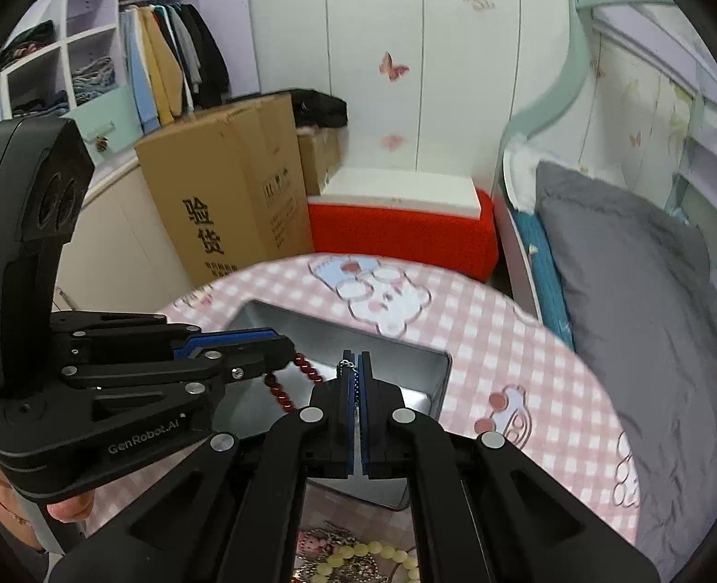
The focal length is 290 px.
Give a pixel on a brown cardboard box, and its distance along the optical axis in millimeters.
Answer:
[234,190], 677 millimeters

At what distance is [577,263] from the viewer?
60.5cm

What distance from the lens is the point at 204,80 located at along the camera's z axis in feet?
2.686

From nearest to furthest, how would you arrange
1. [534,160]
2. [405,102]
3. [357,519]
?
[357,519] → [534,160] → [405,102]

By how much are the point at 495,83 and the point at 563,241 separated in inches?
28.20

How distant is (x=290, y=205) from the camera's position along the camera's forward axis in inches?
35.43

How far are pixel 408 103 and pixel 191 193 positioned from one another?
92.2 centimetres

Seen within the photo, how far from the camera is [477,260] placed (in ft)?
3.547

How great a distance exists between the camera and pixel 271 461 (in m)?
0.058

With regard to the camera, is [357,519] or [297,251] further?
[297,251]

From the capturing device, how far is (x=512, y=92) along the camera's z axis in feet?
2.753

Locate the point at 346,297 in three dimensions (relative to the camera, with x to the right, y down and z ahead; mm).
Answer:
(-11, 6, 276)

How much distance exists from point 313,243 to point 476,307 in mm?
978

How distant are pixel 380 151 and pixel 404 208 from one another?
37.1 cm

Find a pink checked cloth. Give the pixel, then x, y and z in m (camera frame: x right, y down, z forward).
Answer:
(516, 338), at (0.147, 0.044, 0.235)

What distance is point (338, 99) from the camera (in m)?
0.941

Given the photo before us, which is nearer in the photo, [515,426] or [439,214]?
[515,426]

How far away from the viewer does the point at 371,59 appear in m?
0.893

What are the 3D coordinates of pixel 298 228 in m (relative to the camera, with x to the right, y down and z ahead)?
(-0.215, -0.225, 0.998)
